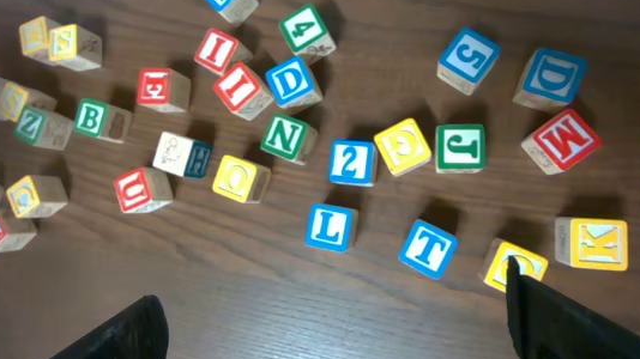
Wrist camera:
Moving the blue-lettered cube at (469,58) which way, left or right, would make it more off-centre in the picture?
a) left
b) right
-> b
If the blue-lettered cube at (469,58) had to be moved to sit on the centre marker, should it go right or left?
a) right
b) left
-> b
